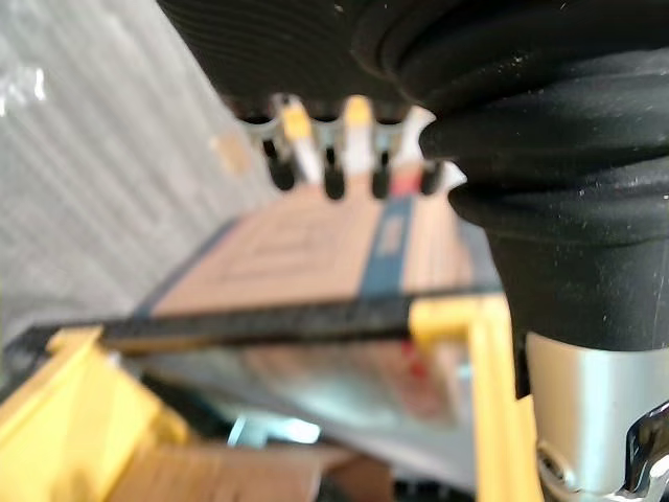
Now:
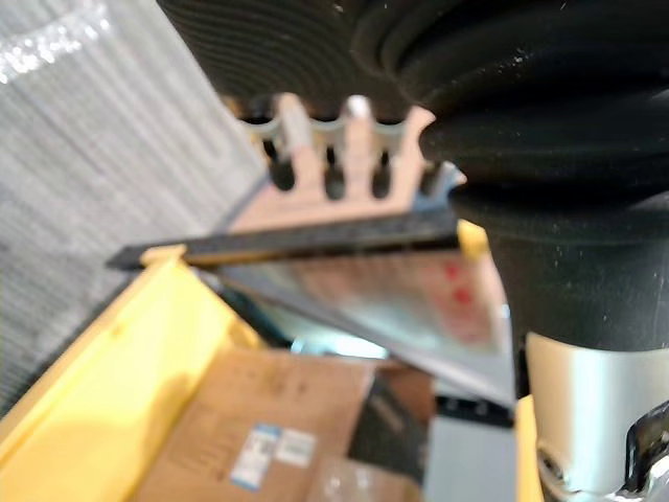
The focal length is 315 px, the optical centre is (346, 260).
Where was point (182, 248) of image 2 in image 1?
[99, 329]
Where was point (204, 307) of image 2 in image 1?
[121, 402]
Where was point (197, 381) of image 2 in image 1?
[106, 497]
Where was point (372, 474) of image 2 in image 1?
out of view
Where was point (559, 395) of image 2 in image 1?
on the gripper
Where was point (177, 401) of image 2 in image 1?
out of view
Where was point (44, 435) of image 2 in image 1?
out of view
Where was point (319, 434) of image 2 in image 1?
out of view
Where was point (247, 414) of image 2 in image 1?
out of view
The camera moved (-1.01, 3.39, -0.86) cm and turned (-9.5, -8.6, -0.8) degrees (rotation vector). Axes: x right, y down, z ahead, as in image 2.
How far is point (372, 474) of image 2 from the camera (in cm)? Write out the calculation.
Same point in image 1: out of view, so can't triangulate
Estimated depth ≈ 28.5 cm
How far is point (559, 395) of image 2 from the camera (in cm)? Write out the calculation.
Same point in image 1: it moves with the camera, so can't triangulate
Estimated depth ≈ 9.3 cm
